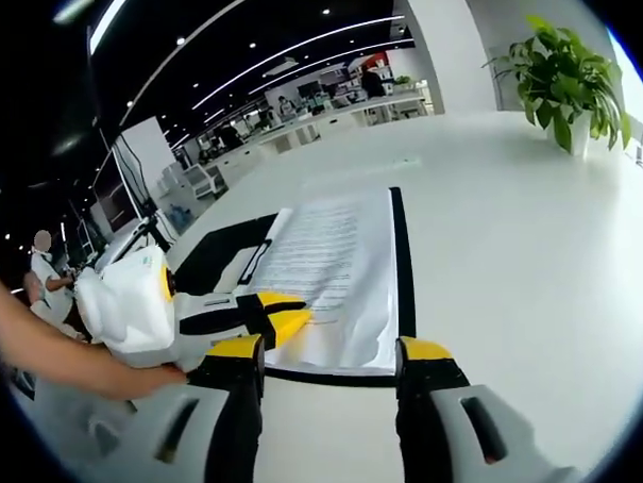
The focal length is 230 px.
foreground pick, the spot at (319, 180) vs the spot at (350, 70):
spot at (319, 180)
foreground pick, the spot at (381, 178) vs the spot at (325, 406):
spot at (325, 406)
foreground pick, the spot at (293, 339) vs the spot at (290, 112):
spot at (293, 339)
viewer distance to the spot at (162, 178) (cm):
315
d(the spot at (319, 180), the spot at (290, 112)) (cm):
558
